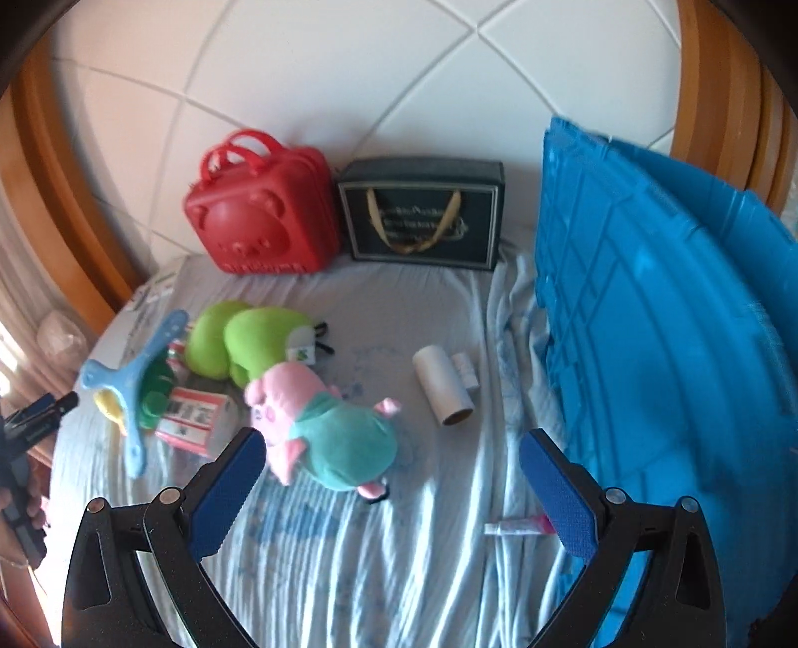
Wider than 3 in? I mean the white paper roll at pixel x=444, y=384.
Nope
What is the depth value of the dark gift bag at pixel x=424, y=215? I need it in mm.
474 mm
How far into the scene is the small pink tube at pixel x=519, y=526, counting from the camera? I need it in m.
0.266 m
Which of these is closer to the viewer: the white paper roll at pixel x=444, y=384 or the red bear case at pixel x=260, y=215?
The white paper roll
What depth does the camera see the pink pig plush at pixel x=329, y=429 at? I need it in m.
0.294 m
